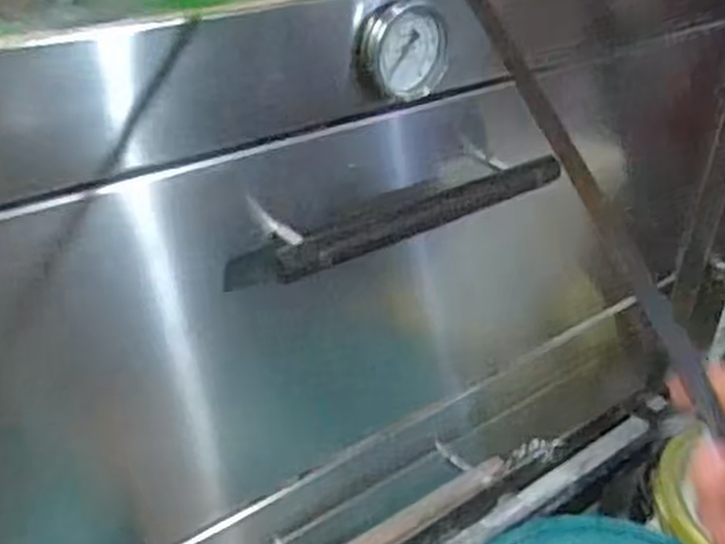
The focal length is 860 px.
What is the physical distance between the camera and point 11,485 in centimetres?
140.9

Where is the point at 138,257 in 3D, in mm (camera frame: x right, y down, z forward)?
(-434, -26, 1725)

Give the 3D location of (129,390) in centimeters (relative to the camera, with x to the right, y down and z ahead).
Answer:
(-43.8, 22.6, 165.1)

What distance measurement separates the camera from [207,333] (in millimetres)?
1798

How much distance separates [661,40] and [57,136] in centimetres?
89.6

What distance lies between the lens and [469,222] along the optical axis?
1.657m

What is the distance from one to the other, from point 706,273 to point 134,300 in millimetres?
1061

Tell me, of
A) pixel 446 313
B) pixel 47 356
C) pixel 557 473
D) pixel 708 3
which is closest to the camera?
pixel 708 3

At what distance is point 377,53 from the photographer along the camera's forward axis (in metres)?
0.706

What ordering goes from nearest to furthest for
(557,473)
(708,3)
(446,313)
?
(708,3) < (557,473) < (446,313)

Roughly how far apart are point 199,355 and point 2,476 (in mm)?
490

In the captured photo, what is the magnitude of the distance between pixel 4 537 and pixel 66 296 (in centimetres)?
42.9

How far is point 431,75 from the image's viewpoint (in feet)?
2.458

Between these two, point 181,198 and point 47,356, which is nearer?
point 47,356

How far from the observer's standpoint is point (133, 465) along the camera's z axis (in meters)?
1.597

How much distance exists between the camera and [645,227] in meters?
1.406

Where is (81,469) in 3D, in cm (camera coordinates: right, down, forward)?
(-48.7, 34.5, 151.2)

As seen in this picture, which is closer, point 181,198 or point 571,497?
point 571,497

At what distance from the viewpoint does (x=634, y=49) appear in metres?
1.398

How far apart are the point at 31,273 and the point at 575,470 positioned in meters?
0.985

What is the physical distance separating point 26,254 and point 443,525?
860 millimetres

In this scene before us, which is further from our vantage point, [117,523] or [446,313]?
[446,313]

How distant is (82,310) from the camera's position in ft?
5.237
